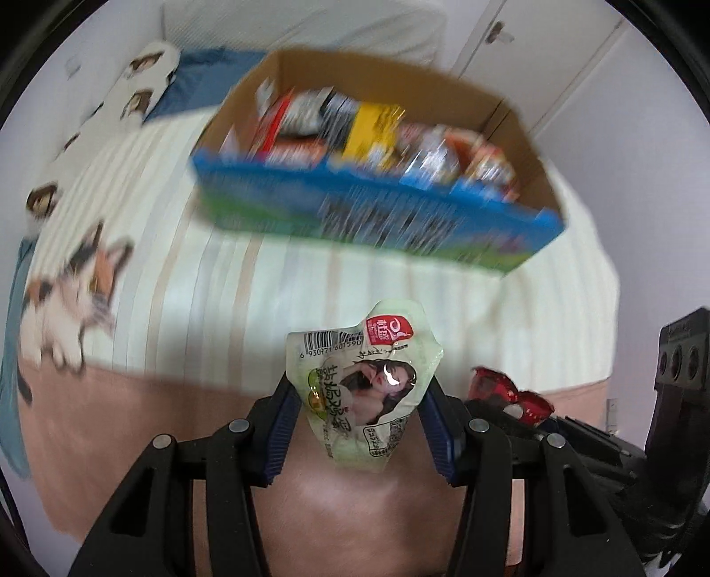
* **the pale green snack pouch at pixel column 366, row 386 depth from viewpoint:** 9 cm.
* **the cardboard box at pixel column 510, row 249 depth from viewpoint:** 24 cm.
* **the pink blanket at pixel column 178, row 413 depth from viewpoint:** 19 cm.
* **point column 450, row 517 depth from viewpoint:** 20 cm.
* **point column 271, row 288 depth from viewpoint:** 23 cm.
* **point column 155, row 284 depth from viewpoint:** 21 cm.
